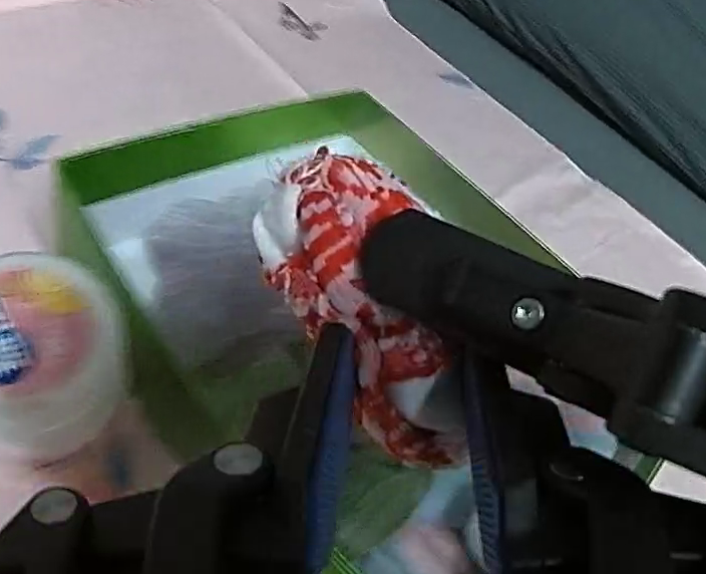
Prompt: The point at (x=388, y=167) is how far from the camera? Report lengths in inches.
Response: 14.8 inches

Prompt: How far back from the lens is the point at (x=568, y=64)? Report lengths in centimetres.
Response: 67.2 centimetres

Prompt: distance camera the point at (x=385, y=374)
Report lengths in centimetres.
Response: 12.2 centimetres

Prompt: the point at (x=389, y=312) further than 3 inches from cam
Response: yep

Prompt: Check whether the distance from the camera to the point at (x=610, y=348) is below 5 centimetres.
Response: nope

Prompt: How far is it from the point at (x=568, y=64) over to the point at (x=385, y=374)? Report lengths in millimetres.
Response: 667 millimetres

